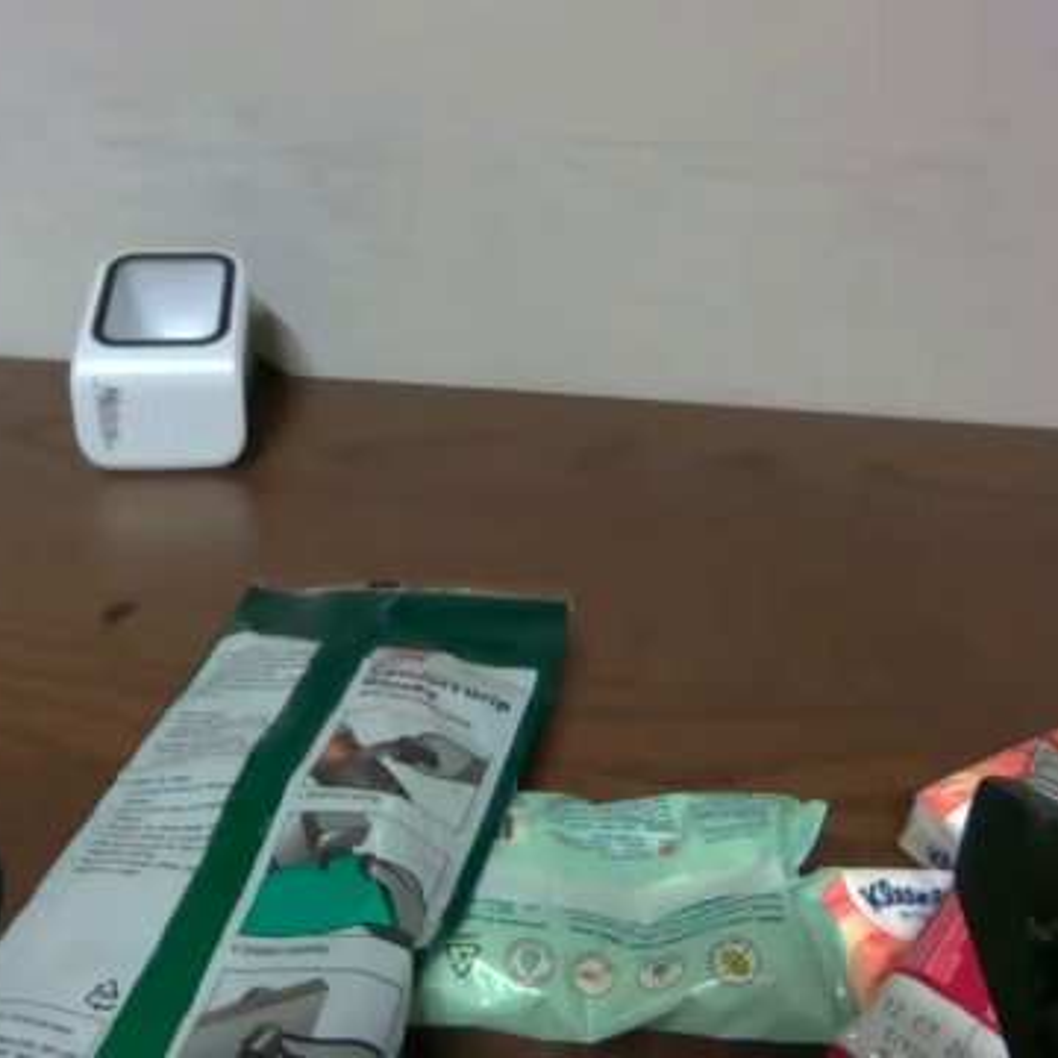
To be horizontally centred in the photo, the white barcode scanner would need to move right.
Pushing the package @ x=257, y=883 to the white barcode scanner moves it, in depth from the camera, farther
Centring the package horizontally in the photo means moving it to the right.
